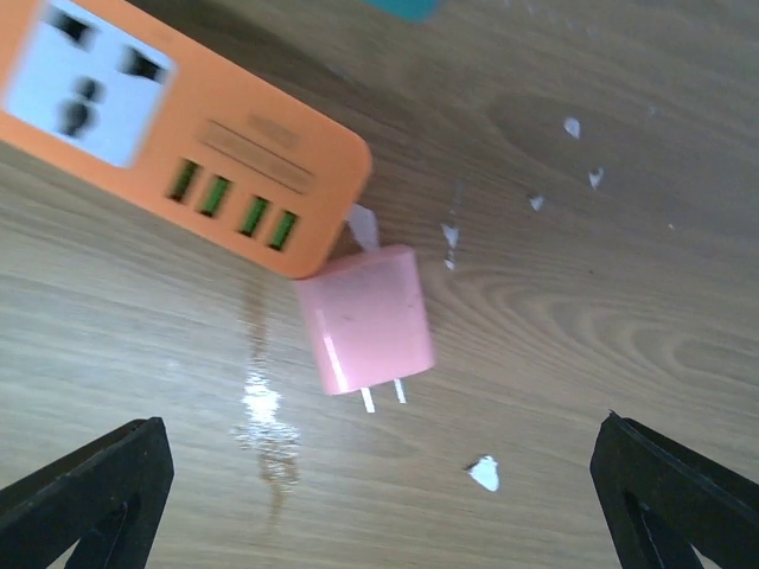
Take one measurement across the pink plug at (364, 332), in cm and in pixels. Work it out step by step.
True size ~ 3.9 cm
Edge pixels: (313, 346), (425, 316)
Size in the image = sqrt((425 - 313)**2 + (346 - 316)**2) = 116 px
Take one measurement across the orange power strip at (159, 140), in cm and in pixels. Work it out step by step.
True size ~ 4.8 cm
Edge pixels: (130, 201), (204, 47)
Size in the image = sqrt((204 - 130)**2 + (201 - 47)**2) = 171 px
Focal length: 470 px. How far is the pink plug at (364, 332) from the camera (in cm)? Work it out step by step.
Distance from the camera = focal length * true size / size in the image = 470 * 3.9 / 116 = 15.8 cm
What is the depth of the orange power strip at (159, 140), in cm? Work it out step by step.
Distance from the camera = focal length * true size / size in the image = 470 * 4.8 / 171 = 13.2 cm
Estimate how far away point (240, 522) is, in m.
0.190
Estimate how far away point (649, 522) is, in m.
0.081
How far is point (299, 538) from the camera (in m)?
0.196
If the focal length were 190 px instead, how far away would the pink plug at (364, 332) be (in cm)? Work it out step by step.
Distance from the camera = focal length * true size / size in the image = 190 * 3.9 / 116 = 6.4 cm
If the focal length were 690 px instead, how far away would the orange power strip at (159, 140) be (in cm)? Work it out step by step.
Distance from the camera = focal length * true size / size in the image = 690 * 4.8 / 171 = 19.4 cm
